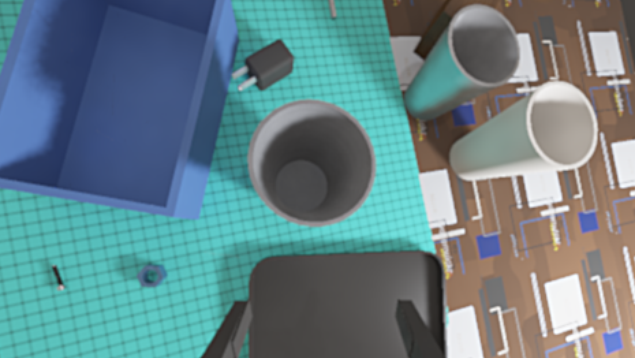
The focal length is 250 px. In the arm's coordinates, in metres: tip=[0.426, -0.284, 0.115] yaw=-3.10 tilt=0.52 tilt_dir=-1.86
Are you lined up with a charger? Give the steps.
Charger: pixel (266, 66)
Where the gripper would land: (298, 261)
Error right in the picture ≈ -0.035 m
Error up in the picture ≈ 0.193 m
Picture right, in the arm's axes = (cos(yaw), sin(yaw)) = (cos(-3.10), sin(-3.10)) = (-0.999, -0.042)
Picture up, in the arm's axes = (-sin(yaw), cos(yaw)) = (0.042, -0.999)
Move = error right × picture right + error up × picture up = -0.035 × (-0.999, -0.042) + 0.193 × (0.042, -0.999) = (0.043, -0.191) m
Goal = tip + move = (0.426, -0.284) + (0.043, -0.191) = (0.469, -0.475) m
Length of the move = √(0.043² + (-0.191)²) = 0.196 m
Lined up (within 0.02 m)? 0.196 ≥ 0.02, so no
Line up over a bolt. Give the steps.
Bolt: pixel (58, 278)
Where the gripper would land: (298, 261)
Error right in the picture ≈ -0.208 m
Error up in the picture ≈ -0.008 m
Picture right, in the arm's axes = (cos(yaw), sin(yaw)) = (cos(-3.10), sin(-3.10)) = (-0.999, -0.042)
Picture up, in the arm's axes = (-sin(yaw), cos(yaw)) = (0.042, -0.999)
Move = error right × picture right + error up × picture up = -0.208 × (-0.999, -0.042) + (-0.008) × (0.042, -0.999) = (0.207, 0.017) m
Goal = tip + move = (0.426, -0.284) + (0.207, 0.017) = (0.633, -0.267) m
Length of the move = √(0.207² + 0.017²) = 0.208 m
Already lined up (within 0.02 m)? 0.208 ≥ 0.02, so no
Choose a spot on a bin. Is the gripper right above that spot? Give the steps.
Bin: pixel (112, 84)
Where the gripper would land: (298, 261)
Error right in the picture ≈ -0.177 m
Error up in the picture ≈ 0.171 m
Picture right, in the arm's axes = (cos(yaw), sin(yaw)) = (cos(-3.10), sin(-3.10)) = (-0.999, -0.042)
Picture up, in the arm's axes = (-sin(yaw), cos(yaw)) = (0.042, -0.999)
Move = error right × picture right + error up × picture up = -0.177 × (-0.999, -0.042) + 0.171 × (0.042, -0.999) = (0.184, -0.163) m
Goal = tip + move = (0.426, -0.284) + (0.184, -0.163) = (0.610, -0.447) m
Length of the move = √(0.184² + (-0.163)²) = 0.246 m
Lined up (within 0.02 m)? 0.246 ≥ 0.02, so no
